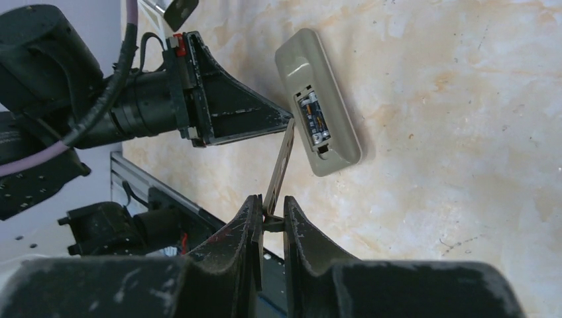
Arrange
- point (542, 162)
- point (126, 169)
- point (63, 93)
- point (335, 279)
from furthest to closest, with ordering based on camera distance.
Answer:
1. point (126, 169)
2. point (63, 93)
3. point (542, 162)
4. point (335, 279)

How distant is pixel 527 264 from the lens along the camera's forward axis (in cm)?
18.2

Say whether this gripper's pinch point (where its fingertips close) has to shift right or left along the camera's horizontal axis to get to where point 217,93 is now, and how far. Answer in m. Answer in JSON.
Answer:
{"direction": "left", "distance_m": 0.054}

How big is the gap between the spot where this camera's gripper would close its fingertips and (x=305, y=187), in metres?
0.148

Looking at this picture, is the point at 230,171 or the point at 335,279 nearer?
the point at 335,279

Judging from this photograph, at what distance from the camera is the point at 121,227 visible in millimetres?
369

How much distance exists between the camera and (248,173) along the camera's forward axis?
350 mm

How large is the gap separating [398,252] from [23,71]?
31.3 cm

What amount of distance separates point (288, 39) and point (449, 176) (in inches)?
7.63

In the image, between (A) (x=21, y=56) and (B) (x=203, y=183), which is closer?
(A) (x=21, y=56)

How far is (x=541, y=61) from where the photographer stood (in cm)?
16.7

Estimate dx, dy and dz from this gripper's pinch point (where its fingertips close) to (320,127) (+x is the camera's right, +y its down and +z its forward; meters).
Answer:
(0.038, -0.050, 0.102)

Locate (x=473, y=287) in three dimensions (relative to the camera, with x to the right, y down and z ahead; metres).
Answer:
(0.021, 0.014, 0.032)

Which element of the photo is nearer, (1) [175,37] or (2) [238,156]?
(1) [175,37]

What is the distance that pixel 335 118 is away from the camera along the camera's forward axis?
9.50 inches

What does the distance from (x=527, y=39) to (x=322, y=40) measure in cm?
14.9

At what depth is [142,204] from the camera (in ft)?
1.820

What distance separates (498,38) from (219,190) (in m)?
0.332

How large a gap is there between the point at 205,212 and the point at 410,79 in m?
0.326

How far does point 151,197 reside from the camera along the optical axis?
0.519 metres

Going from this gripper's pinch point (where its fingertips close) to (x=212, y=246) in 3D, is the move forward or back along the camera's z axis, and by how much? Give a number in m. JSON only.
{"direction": "back", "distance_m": 0.068}

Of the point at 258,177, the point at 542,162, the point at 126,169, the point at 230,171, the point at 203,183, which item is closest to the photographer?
the point at 542,162

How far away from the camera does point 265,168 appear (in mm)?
330

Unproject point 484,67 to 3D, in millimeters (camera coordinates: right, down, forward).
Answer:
(133, -61, 186)

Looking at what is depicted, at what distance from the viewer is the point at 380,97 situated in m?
0.234

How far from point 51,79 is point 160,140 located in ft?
0.938

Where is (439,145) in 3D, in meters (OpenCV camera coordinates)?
(0.116, -0.011, 0.208)
